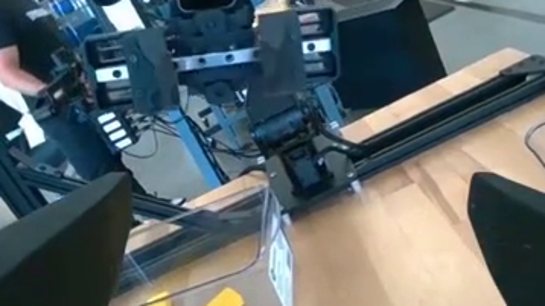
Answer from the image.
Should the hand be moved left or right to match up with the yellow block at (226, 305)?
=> left
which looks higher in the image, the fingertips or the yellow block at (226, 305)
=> the fingertips
